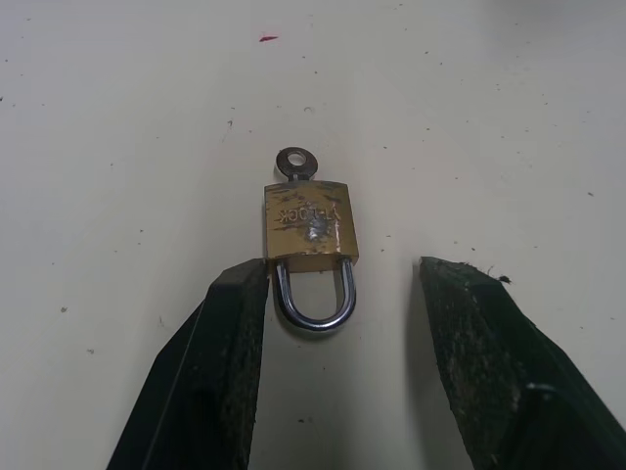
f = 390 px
Prompt: How wide is the small brass padlock, so I know how far to open the claw?
Response: 2.3 cm

